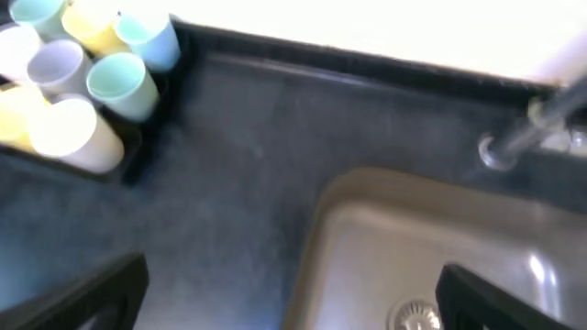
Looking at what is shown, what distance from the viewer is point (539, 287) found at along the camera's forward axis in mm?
348

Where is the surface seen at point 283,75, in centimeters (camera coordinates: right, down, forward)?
(-1.3, -15.2, 49.4)

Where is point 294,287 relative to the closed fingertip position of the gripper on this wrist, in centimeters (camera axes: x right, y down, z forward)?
(0.3, 10.8, 26.1)

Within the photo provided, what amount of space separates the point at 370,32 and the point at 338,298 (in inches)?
13.93

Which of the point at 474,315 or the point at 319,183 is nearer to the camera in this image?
the point at 474,315

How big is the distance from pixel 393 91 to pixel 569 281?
32.7 centimetres

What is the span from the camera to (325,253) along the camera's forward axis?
14.78 inches

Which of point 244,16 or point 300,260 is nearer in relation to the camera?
point 300,260

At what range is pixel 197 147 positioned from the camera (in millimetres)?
444

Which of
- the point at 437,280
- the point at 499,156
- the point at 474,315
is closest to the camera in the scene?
the point at 474,315

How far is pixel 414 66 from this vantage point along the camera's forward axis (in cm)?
43.4

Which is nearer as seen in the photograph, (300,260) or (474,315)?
(474,315)

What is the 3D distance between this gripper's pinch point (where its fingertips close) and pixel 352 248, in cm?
29.7

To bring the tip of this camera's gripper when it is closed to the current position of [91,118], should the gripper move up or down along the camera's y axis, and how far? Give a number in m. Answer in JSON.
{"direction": "up", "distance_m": 0.095}

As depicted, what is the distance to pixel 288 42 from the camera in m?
0.458

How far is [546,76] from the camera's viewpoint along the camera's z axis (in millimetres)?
407

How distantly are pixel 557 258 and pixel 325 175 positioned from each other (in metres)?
0.300

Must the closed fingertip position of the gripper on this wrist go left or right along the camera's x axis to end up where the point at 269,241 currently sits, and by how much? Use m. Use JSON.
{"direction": "left", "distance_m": 0.029}

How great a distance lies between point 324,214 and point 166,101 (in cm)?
29.0

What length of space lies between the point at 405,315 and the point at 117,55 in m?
0.490

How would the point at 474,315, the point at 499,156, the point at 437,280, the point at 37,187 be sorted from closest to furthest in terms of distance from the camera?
1. the point at 474,315
2. the point at 437,280
3. the point at 499,156
4. the point at 37,187

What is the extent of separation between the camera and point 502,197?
1.312 ft

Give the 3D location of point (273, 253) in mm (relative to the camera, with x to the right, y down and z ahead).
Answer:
(-23, 107, 375)

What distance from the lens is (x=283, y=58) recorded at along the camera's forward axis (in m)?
0.485

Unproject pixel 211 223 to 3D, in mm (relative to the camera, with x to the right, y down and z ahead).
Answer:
(-106, 73, 395)

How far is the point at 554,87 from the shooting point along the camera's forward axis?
0.409 metres

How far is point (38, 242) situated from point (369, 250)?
16.95 inches
